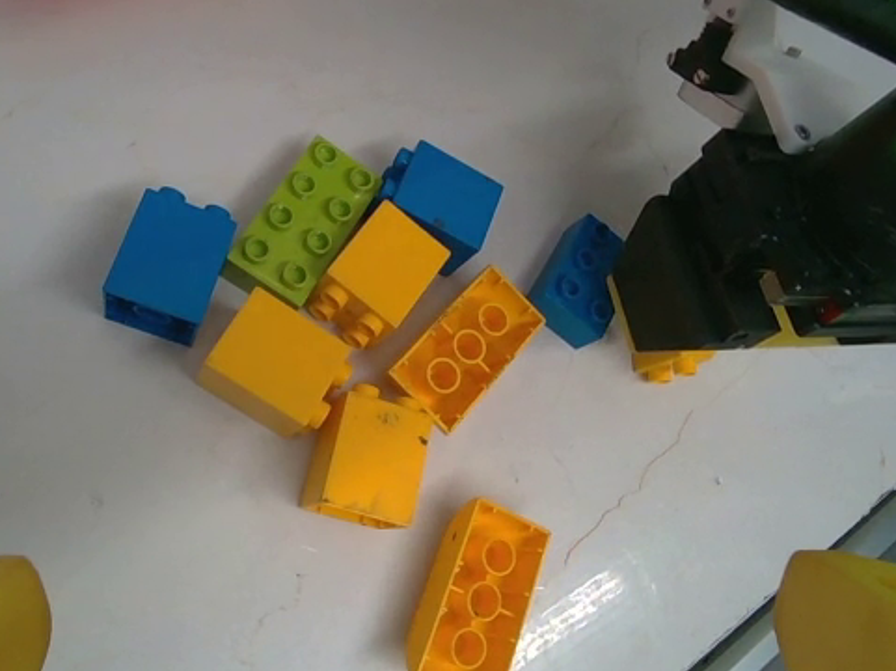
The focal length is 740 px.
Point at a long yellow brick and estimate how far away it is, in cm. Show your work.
Position in the image: (481, 601)
Endpoints: (426, 586), (525, 618)
Size in the image = sqrt((525 - 426)**2 + (618 - 586)**2) = 104 px
Actual size ~ 3.6 cm
Distance = focal length * actual size / size in the image = 740 * 3.6 / 104 = 25.6 cm
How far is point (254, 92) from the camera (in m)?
0.298
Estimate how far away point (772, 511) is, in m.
0.331
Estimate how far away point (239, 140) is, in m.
0.290
